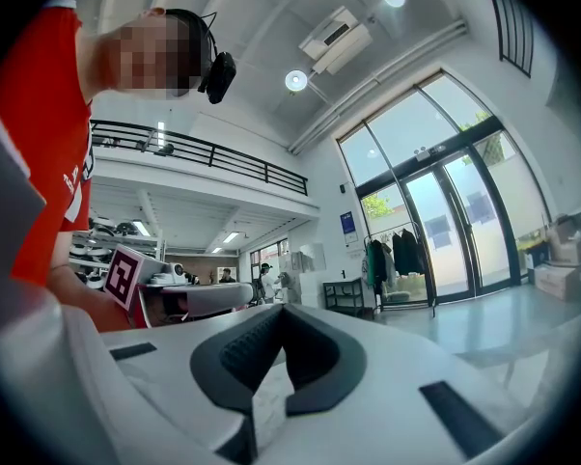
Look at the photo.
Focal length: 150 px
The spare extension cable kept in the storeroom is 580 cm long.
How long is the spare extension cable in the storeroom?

The spare extension cable is 580 cm long.

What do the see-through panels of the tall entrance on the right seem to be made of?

Clear glass

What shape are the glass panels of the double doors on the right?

They are tall, narrow rectangles.

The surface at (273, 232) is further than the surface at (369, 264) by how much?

269 cm

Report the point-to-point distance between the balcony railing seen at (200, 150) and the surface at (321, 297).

406 cm

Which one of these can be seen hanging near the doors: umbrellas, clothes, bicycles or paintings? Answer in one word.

Clothes

